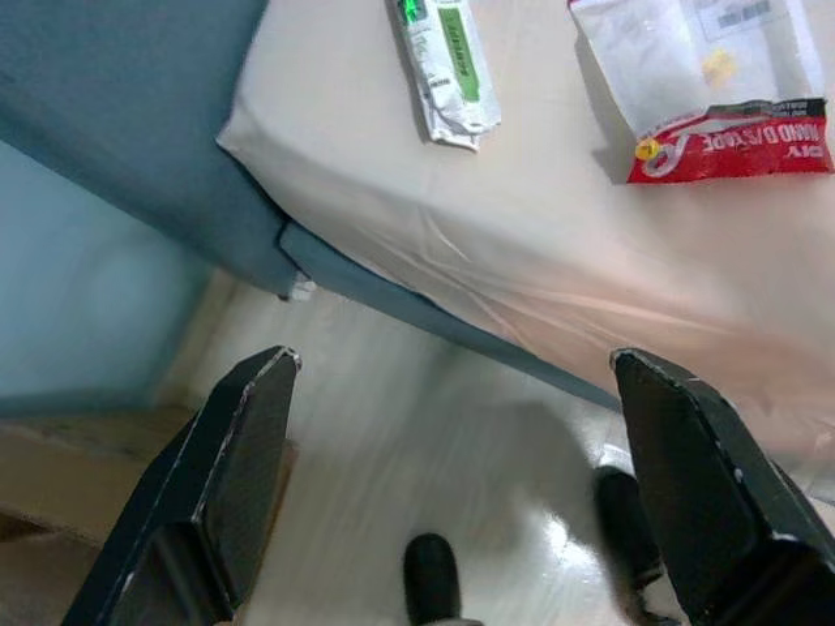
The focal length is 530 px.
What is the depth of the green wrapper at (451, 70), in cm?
36.5
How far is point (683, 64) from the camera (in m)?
0.35
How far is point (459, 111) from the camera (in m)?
0.35
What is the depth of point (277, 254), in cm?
58.5
